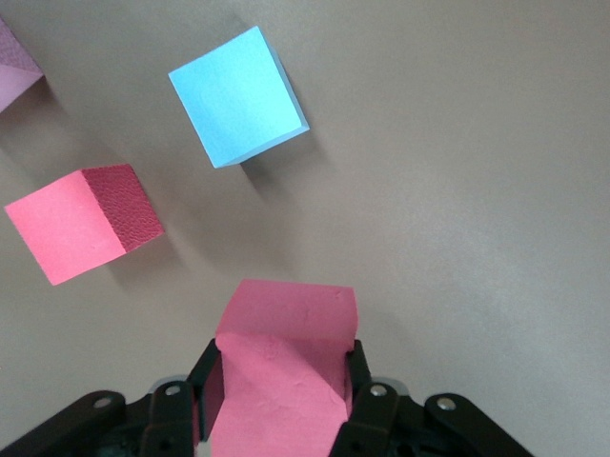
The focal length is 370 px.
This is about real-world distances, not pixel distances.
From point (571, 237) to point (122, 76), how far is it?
14.10 inches

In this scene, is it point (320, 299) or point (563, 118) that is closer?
point (320, 299)

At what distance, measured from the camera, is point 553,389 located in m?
0.31

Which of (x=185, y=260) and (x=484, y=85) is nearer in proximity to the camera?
(x=484, y=85)

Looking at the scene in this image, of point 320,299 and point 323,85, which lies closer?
point 320,299

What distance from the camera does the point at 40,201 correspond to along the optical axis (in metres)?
0.23

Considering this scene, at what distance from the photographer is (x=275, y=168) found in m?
0.28

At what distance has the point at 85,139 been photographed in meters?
0.28

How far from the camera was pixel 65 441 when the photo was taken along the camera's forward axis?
0.09 m

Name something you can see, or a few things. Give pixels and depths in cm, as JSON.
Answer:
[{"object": "light blue block", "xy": [239, 96], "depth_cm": 21.1}, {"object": "red block", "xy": [82, 225], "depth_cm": 23.7}]

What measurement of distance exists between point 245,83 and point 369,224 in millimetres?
138

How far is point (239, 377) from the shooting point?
0.14 m

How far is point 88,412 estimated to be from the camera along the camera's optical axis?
0.10m

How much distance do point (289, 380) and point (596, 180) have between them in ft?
0.88

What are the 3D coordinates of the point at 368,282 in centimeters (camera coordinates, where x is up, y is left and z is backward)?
(-4.0, -4.8, -29.7)

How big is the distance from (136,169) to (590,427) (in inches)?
17.14

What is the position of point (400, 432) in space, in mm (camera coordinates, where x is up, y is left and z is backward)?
(-57, -27, -105)

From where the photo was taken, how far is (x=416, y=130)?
0.876 ft
